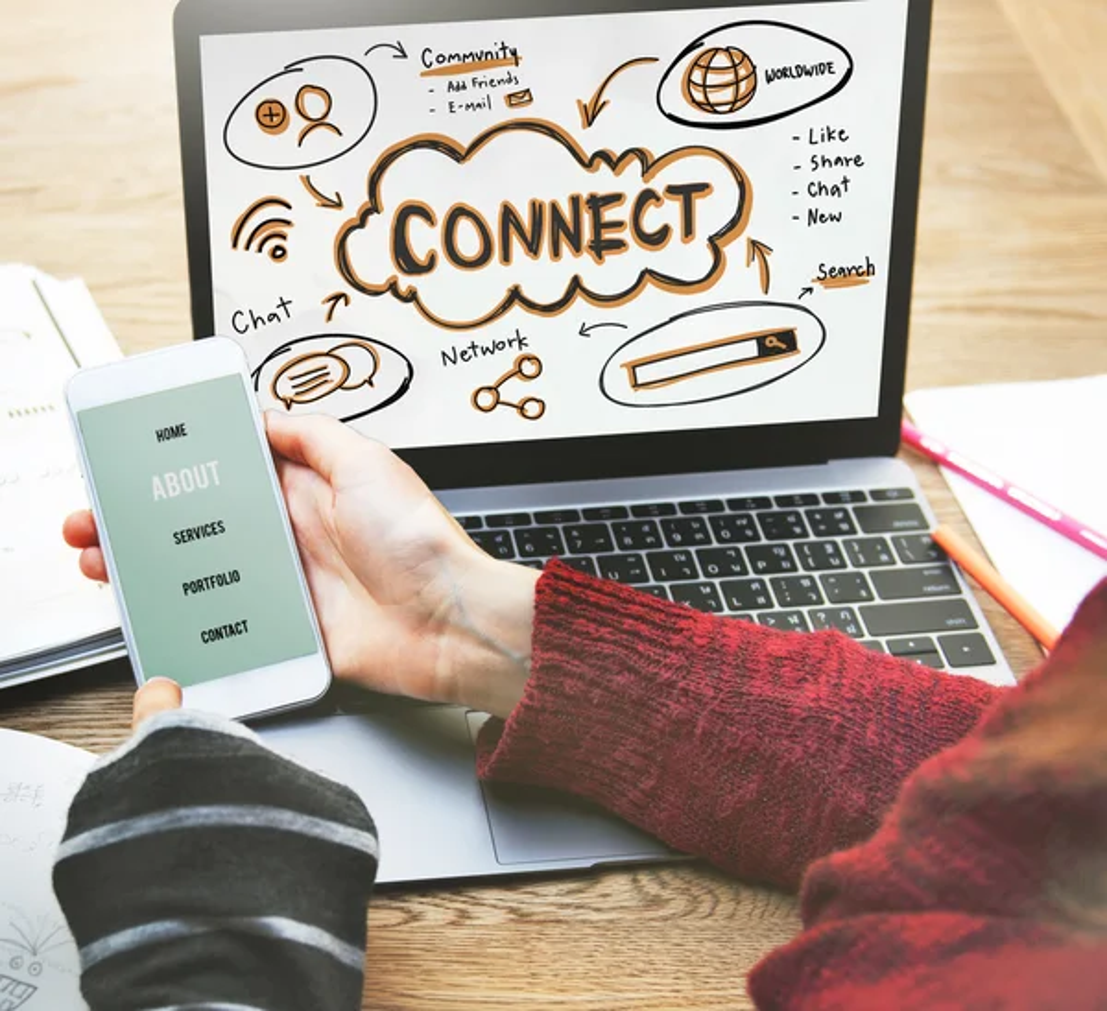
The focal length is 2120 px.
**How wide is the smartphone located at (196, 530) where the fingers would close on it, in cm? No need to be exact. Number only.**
6

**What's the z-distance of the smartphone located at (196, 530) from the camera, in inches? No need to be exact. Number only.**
29

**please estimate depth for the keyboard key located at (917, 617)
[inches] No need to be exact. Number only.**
31

